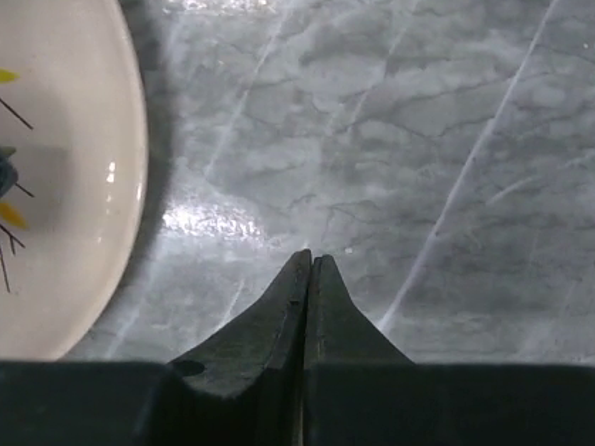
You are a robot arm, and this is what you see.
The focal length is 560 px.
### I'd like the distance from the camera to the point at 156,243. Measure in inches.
Seen from the camera, the point at 156,243 lies at a depth of 7.9 inches.

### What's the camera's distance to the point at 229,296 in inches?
Seen from the camera, the point at 229,296 lies at a depth of 8.0 inches.

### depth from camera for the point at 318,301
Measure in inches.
The camera is separated from the point at 318,301 by 4.2 inches.

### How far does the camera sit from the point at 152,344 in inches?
The distance from the camera to the point at 152,344 is 8.3 inches.

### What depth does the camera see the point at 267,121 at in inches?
The distance from the camera to the point at 267,121 comes out to 7.3 inches.

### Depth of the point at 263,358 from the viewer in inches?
The point at 263,358 sits 3.2 inches from the camera.

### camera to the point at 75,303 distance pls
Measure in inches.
Seen from the camera, the point at 75,303 lies at a depth of 7.8 inches.

